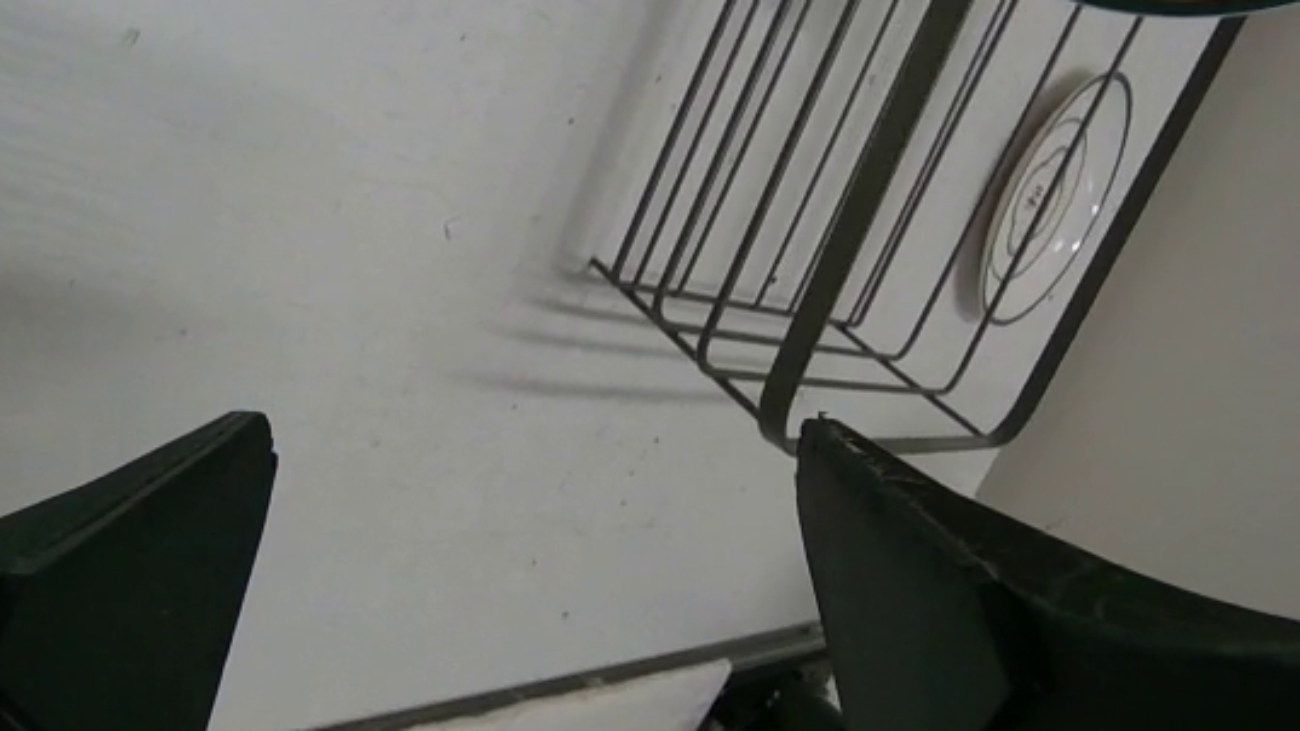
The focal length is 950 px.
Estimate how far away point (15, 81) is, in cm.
21.2
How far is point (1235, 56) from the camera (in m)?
0.847
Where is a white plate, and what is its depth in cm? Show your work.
Location: (1078, 182)
Opposite edges: (992, 318), (1115, 74)
Size in the image = √((1115 - 992)² + (318 - 74)²) = 273 px
Actual size ≈ 18.4 cm
Distance from the camera = focal length · actual size / size in the image = 950 · 18.4 / 273 = 64.0 cm
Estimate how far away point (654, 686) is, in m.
0.579
